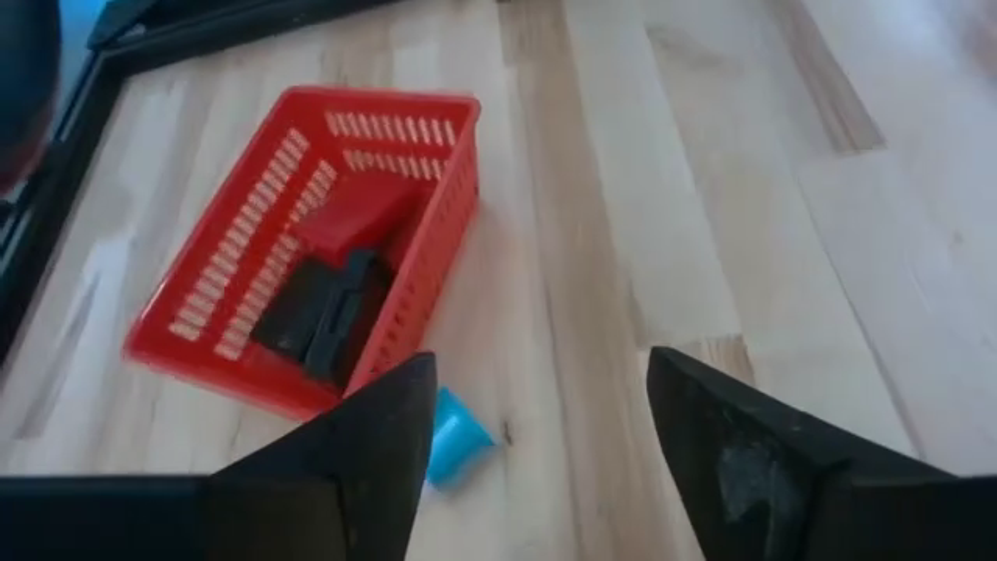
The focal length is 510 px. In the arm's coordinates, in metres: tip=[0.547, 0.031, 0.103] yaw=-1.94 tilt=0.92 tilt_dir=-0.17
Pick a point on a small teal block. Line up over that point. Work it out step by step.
Small teal block: pixel (454, 437)
Where the gripper would land: (598, 470)
Offset right in the picture ~ -0.052 m
Offset up in the picture ~ 0.011 m
Picture right, in the arm's axes = (cos(yaw), sin(yaw)) = (cos(-1.94), sin(-1.94)) = (-0.361, -0.933)
Picture up, in the arm's axes = (-sin(yaw), cos(yaw)) = (0.933, -0.361)
Move = offset right * picture right + offset up * picture up = -0.052 * (-0.361, -0.933) + 0.011 * (0.933, -0.361) = (0.029, 0.045) m
Goal = tip + move = (0.547, 0.031) + (0.029, 0.045) = (0.576, 0.076) m
Distance to move = sqrt(0.029**2 + 0.045**2) = 0.054 m
Lined up before the move (within 0.02 m)? 0.054 >= 0.02, so no
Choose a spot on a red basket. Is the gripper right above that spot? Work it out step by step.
Red basket: pixel (408, 256)
Where the gripper would land: (598, 470)
Offset right in the picture ~ -0.060 m
Offset up in the picture ~ 0.071 m
Picture right, in the arm's axes = (cos(yaw), sin(yaw)) = (cos(-1.94), sin(-1.94)) = (-0.361, -0.933)
Picture up, in the arm's axes = (-sin(yaw), cos(yaw)) = (0.933, -0.361)
Move = offset right * picture right + offset up * picture up = -0.060 * (-0.361, -0.933) + 0.071 * (0.933, -0.361) = (0.088, 0.030) m
Goal = tip + move = (0.547, 0.031) + (0.088, 0.030) = (0.635, 0.061) m
Distance to move = sqrt(0.088**2 + 0.030**2) = 0.093 m
Lined up (within 0.02 m)? 0.093 >= 0.02, so no
